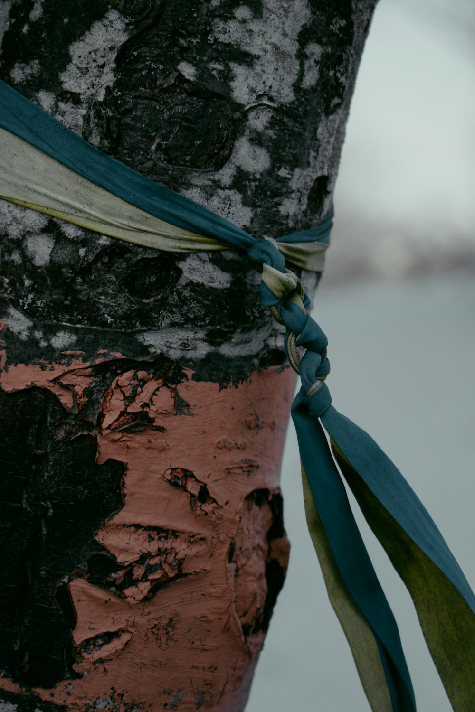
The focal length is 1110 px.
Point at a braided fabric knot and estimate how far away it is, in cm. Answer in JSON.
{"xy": [297, 326], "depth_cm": 79.0}
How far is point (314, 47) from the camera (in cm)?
78.4
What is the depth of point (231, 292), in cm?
79.3
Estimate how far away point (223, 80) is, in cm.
75.9
